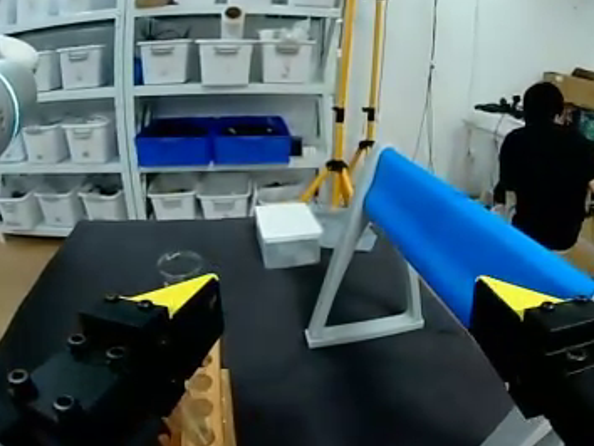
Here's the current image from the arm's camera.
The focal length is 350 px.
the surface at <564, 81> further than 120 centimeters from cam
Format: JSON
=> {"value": true}
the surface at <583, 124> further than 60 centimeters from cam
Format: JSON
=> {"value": true}
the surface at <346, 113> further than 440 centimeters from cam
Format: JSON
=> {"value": false}
